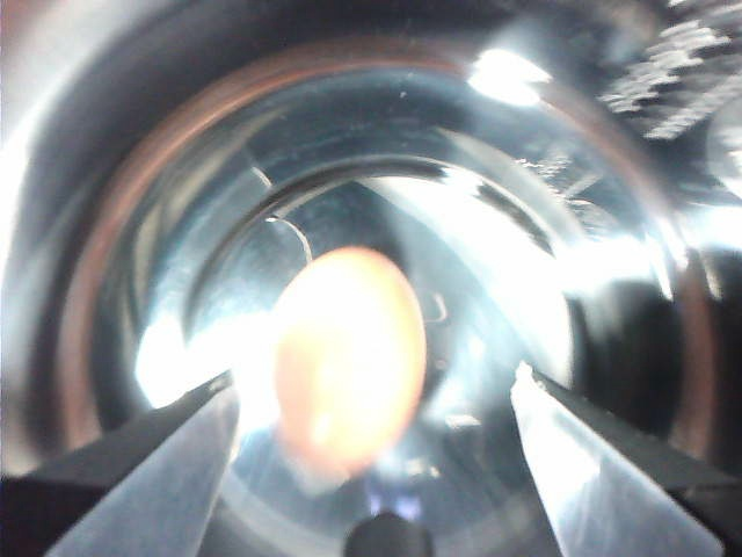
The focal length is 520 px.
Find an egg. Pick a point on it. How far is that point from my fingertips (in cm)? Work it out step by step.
Where the fingertips would meet: pixel (379, 377), depth ~ 13.4 cm
Egg: pixel (349, 361), depth ~ 12.1 cm
Ahead = object depth - fingertip depth = 12.1 - 13.4 = -1.3 cm
Right of the fingertips ~ -0.7 cm
Down from the fingertips ~ -0.6 cm
Straight-line distance = sqrt(ahead**2 + right**2 + down**2) = sqrt((-1.3)**2 + (-0.7)**2 + (-0.6)**2) = 1.6 cm
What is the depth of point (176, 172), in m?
0.164
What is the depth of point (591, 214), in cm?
16.8
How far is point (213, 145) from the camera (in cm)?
16.4
